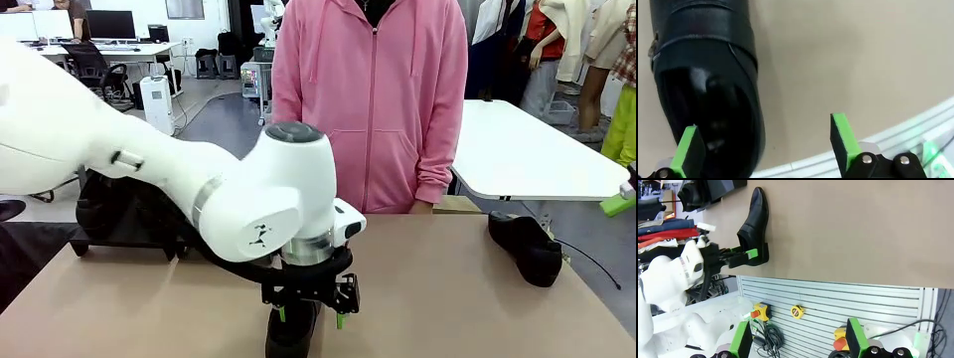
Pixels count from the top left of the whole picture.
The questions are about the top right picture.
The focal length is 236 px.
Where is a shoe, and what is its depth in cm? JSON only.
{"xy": [703, 28], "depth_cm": 14.1}
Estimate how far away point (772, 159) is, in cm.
26.1
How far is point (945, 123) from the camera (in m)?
0.418
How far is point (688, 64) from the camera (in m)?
0.133
